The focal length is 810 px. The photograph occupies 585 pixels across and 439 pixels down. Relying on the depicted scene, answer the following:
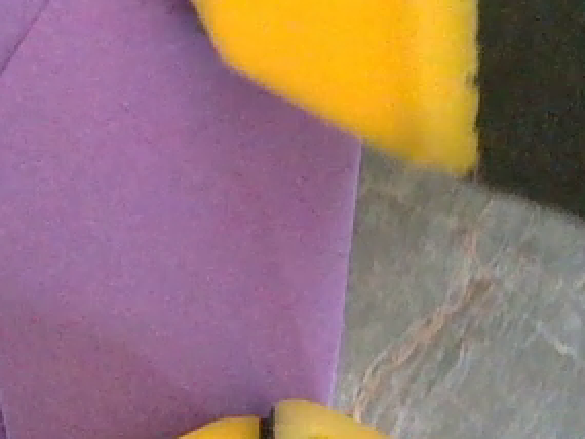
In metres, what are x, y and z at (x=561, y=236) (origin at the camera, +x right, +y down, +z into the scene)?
(0.039, 0.002, 0.119)

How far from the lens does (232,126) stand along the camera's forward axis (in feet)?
0.302

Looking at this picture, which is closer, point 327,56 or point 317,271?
point 327,56

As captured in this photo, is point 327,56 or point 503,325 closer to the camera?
point 327,56

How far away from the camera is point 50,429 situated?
0.085 meters

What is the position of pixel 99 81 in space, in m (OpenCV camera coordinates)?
(-0.020, -0.015, 0.084)

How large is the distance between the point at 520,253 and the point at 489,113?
59 millimetres

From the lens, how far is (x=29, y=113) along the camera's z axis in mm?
81

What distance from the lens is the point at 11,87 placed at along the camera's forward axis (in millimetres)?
80

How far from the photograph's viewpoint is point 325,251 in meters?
0.100

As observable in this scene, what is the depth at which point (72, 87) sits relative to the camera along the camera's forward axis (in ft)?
0.272

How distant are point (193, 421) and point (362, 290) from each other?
0.086 feet

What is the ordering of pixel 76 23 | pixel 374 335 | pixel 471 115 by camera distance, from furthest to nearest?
1. pixel 374 335
2. pixel 76 23
3. pixel 471 115

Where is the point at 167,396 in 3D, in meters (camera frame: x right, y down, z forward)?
(-0.014, 0.020, 0.091)

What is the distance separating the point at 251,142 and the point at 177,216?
0.012m

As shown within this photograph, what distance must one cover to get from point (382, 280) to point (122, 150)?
0.126ft

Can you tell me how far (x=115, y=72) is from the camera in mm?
85

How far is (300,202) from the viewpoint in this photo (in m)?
0.097

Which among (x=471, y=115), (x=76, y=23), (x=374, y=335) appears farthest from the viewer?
(x=374, y=335)

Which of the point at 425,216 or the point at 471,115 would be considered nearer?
the point at 471,115

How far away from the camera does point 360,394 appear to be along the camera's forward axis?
104 mm

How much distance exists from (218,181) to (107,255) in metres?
0.015

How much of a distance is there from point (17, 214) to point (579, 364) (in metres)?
0.084
